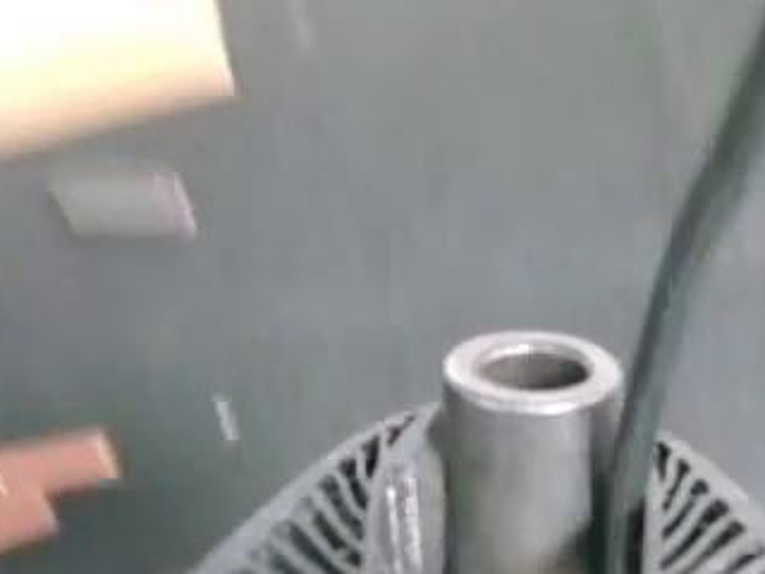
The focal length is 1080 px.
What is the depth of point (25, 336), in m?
0.334
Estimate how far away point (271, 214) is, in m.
0.349
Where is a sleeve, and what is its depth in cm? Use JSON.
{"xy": [522, 529], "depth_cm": 11.7}
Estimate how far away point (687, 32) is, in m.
0.368
